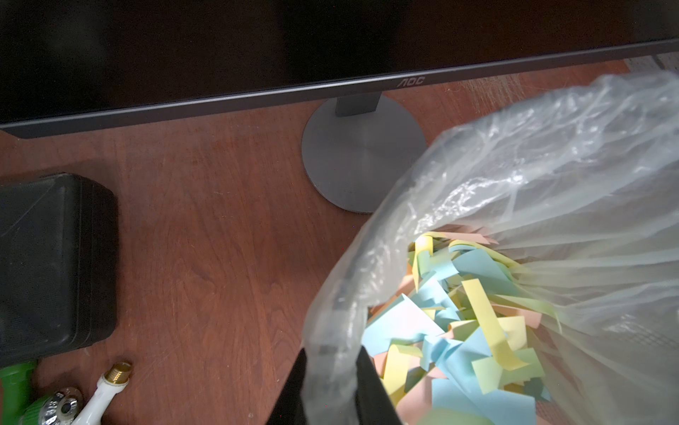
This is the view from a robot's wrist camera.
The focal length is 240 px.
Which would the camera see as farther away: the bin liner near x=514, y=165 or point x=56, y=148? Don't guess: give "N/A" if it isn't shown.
point x=56, y=148

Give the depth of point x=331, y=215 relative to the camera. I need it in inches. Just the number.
13.5

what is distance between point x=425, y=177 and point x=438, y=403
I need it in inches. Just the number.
6.2

